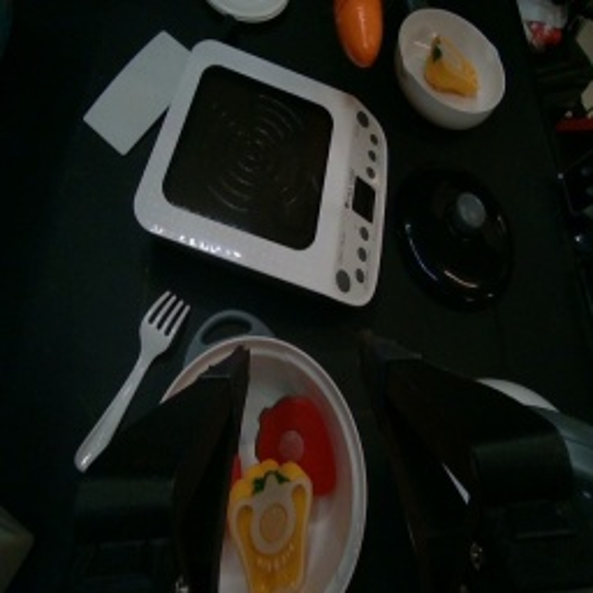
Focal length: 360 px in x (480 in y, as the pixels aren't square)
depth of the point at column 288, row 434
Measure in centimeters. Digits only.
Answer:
20.8
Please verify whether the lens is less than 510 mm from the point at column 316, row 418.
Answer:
yes
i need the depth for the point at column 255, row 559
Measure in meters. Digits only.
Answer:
0.186
